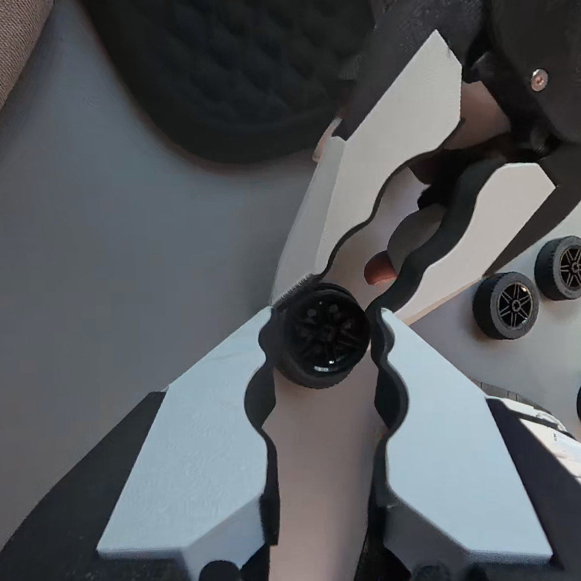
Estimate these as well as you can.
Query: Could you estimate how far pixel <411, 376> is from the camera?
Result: The estimated depth of pixel <411, 376> from the camera is 9.5 cm.
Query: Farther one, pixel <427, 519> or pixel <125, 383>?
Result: Seen from the camera, of pixel <427, 519> and pixel <125, 383> the further one is pixel <125, 383>.
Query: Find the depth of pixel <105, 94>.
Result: The distance from the camera to pixel <105, 94> is 19.9 cm.
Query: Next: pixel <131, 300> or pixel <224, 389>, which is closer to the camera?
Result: Comparing pixel <131, 300> and pixel <224, 389>, the smaller distance from the camera belongs to pixel <224, 389>.
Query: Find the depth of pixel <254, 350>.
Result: The camera is separated from pixel <254, 350> by 10.9 cm.
